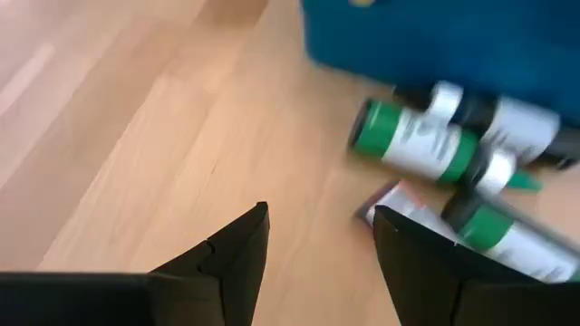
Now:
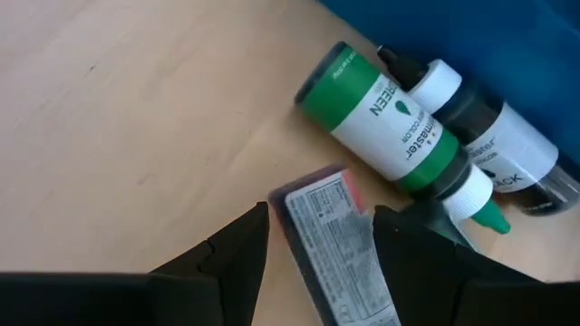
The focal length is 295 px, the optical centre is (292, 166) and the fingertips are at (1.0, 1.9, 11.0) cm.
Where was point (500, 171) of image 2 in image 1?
[518, 145]
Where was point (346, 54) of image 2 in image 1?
[374, 107]
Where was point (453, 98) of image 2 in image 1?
[460, 105]
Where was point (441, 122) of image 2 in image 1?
[459, 124]
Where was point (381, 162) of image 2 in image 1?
[423, 170]
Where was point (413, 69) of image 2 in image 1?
[424, 92]
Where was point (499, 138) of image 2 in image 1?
[506, 123]
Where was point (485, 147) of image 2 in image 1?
[497, 132]
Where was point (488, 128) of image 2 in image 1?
[494, 119]
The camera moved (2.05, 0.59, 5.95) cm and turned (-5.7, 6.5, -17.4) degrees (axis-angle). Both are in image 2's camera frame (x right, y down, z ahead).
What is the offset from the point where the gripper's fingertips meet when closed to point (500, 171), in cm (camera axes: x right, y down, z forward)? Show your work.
Match in image 1: (518, 145)
Lens distortion: small
Corrected for the turn = (518, 145) rotated by (5.7, -6.5, 17.4) degrees = (470, 177)
Disparity in x = 470 − 500 = -30 px
Pixels from centre = 470 − 292 = 178 px
Depth = (focal length × move right − pixels from centre × move ahead) / disparity = (295 × 2.05 − 178 × 5.95) / (-30) = (604.75 − 1059.1) / (-30) = -454.35 / (-30) = 15.1 cm
Right of the camera ≈ 10.8 cm
Down from the camera ≈ 0.3 cm
From the fingertips = (right, down, depth) − fingertips = (10.8, 0.3, 15.1) − (1.0, 1.9, 11.0) = (9.8, -1.6, 4.1) cm
Is that point where the fingertips would close? no
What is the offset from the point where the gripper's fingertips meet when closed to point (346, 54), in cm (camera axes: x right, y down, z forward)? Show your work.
Match in image 1: (374, 107)
Lens distortion: small
Corrected for the turn = (374, 107) rotated by (5.7, -6.5, 17.4) degrees = (359, 101)
Disparity in y = 101 − 54 = 47 px
Pixels from centre = 101 − 166 = -65 px
Depth = (focal length × move down − pixels from centre × move ahead) / disparity = (295 × 0.59 − (-65) × 5.95) / 47 = (174.05 − (-386.75)) / 47 = 560.8 / 47 = 11.9 cm
Right of the camera = (x − centre x) × depth / focal length = (346 − 292) × 11.9 / 295 = 2.2 cm
Down from the camera = (y − centre y) × depth / focal length = (54 − 166) × 11.9 / 295 = -4.5 cm
From the fingertips = (right, down, depth) − fingertips = (2.2, -4.5, 11.9) − (1.0, 1.9, 11.0) = (1.2, -6.4, 0.9) cm
Is that point where the fingertips would close? no
